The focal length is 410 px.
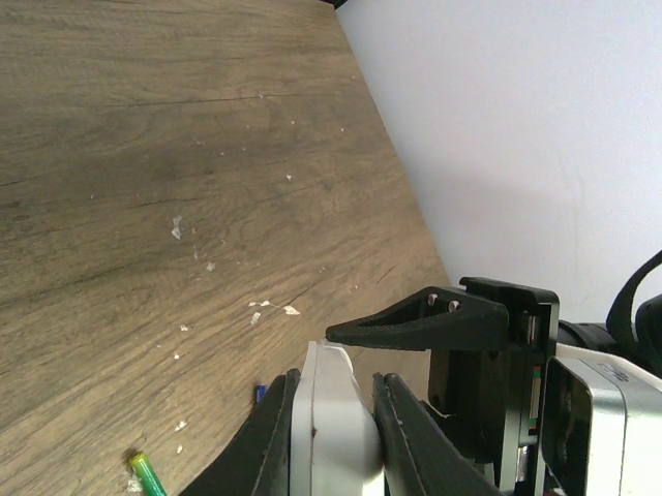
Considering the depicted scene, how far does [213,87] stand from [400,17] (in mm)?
453

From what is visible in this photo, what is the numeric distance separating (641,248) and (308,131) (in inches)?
22.28

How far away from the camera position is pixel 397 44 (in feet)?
2.442

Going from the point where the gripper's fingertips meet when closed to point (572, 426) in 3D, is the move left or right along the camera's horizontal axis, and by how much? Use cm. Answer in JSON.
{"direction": "right", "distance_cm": 8.1}

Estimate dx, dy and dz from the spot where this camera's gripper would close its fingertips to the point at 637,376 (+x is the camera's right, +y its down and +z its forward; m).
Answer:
(0.107, 0.010, 0.047)

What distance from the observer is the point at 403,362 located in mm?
578

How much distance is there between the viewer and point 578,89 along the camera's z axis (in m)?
0.628

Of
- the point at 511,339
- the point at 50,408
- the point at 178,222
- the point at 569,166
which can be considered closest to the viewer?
the point at 511,339

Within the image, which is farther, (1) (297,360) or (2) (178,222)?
(1) (297,360)

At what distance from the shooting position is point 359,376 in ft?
1.618

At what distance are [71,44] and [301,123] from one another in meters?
0.278

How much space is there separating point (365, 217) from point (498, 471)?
17.91 inches

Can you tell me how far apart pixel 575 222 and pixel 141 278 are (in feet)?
2.230

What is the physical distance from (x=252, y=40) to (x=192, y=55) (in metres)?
0.115

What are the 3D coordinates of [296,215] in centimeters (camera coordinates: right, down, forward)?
(-4.7, -4.3, 48.6)

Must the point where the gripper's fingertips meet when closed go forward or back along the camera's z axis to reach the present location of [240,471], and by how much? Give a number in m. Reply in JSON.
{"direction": "back", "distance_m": 0.040}

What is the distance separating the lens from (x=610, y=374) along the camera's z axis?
0.143 metres

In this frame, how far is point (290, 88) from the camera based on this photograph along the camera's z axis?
55.0 centimetres

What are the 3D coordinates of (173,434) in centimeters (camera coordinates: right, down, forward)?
(-12.3, 13.9, 30.6)

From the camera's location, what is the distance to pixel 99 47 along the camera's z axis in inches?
13.74

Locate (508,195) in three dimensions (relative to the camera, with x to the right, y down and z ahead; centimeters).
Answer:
(31.4, -10.1, 73.1)

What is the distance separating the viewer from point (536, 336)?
0.599ft

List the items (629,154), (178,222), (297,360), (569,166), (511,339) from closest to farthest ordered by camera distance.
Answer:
1. (511,339)
2. (178,222)
3. (297,360)
4. (629,154)
5. (569,166)

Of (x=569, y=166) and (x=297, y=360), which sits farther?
(x=569, y=166)

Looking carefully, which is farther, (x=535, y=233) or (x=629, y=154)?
(x=535, y=233)

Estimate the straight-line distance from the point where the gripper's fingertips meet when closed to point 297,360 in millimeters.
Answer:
341

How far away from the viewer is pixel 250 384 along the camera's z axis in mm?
372
